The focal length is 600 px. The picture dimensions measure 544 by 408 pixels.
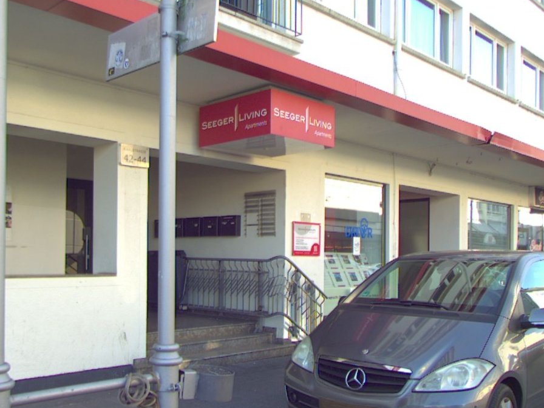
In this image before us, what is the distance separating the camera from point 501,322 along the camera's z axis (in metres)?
4.69

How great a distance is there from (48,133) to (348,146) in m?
5.41

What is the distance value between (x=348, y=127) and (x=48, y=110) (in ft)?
16.0

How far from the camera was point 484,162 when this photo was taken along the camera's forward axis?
1349cm

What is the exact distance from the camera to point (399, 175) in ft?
38.4

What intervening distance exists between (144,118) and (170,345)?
277 centimetres

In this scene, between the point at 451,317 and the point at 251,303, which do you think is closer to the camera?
the point at 451,317

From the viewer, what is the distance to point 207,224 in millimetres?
10058

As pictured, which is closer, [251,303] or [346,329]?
[346,329]

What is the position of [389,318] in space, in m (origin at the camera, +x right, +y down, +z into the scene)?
(0.94, 0.90, 5.00)

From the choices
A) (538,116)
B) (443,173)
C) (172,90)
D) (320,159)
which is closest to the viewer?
(172,90)

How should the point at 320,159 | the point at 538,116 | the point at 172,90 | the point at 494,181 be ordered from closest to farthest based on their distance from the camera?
the point at 172,90
the point at 320,159
the point at 494,181
the point at 538,116

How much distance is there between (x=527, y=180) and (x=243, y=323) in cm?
1054

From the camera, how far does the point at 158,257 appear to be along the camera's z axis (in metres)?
10.3

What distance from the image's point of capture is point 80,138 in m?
6.86

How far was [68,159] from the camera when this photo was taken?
408 inches

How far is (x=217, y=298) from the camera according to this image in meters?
10.0

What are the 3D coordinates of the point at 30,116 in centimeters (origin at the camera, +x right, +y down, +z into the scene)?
(-250, -88, 607)

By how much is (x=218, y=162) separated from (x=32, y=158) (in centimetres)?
262

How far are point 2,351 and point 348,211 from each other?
11.4 m

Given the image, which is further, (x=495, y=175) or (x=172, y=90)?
(x=495, y=175)

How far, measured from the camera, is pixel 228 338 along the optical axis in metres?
8.39

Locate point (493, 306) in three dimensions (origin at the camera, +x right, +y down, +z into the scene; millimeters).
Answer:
(1755, 804, 5050)
